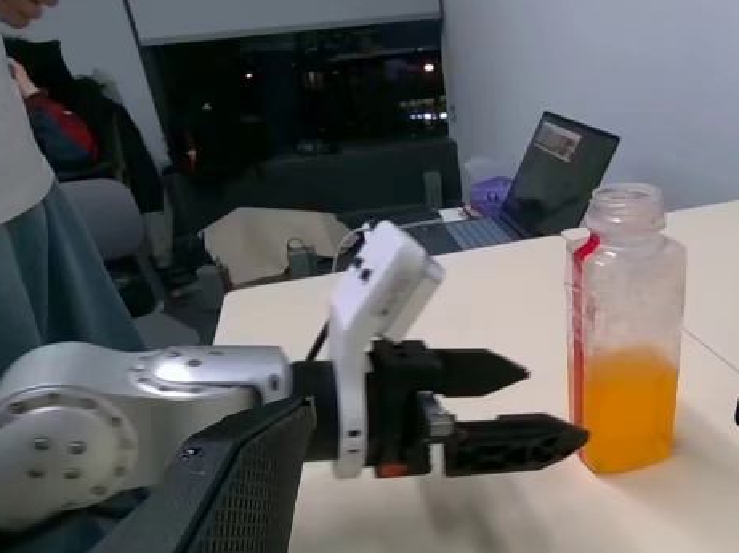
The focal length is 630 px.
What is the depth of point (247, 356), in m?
0.271
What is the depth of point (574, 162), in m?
1.085
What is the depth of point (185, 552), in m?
0.061
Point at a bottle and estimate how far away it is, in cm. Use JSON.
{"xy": [625, 271], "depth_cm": 31.6}
